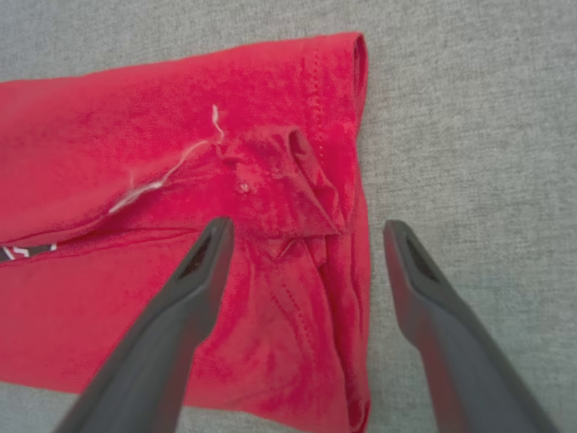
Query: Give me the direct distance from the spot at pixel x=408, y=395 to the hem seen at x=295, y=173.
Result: 83 mm
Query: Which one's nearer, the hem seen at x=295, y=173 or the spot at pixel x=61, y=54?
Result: the hem seen at x=295, y=173
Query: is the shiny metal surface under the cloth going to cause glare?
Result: The surface under it isn't shiny metal, it's a matte woven fabric.
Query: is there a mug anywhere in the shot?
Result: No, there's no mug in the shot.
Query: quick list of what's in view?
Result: Red cloth item, grey woven surface, two dark gripper fingers
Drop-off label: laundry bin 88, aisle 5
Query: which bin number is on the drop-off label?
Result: The label says bin 88.
